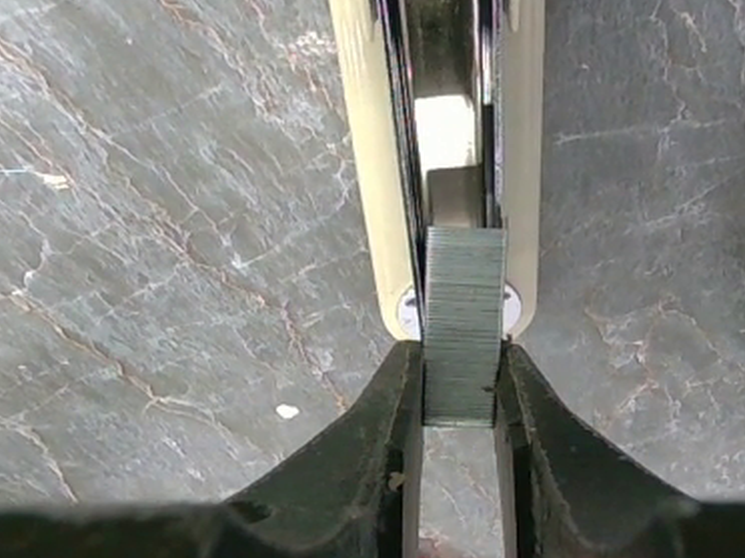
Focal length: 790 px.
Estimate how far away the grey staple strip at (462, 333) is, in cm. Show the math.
True span ~ 3.3 cm
Endpoints: (459, 424), (467, 228)
Span in the image = sqrt((467 - 459)**2 + (424 - 228)**2) = 196 px
Distance = focal length * true span / span in the image = 790 * 3.3 / 196 = 13.3 cm
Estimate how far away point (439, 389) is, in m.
0.133
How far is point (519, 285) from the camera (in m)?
0.174
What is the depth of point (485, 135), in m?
0.132
